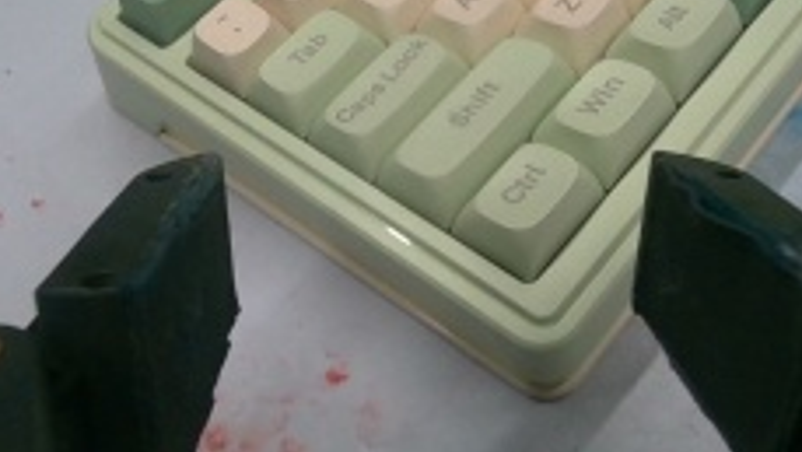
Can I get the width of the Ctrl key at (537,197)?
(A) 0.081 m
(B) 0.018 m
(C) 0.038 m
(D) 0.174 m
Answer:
B
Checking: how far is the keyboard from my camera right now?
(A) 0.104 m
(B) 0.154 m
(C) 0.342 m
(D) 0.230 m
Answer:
B
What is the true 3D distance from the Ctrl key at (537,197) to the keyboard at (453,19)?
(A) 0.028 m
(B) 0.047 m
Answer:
B
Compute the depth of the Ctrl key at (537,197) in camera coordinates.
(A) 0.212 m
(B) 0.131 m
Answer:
B
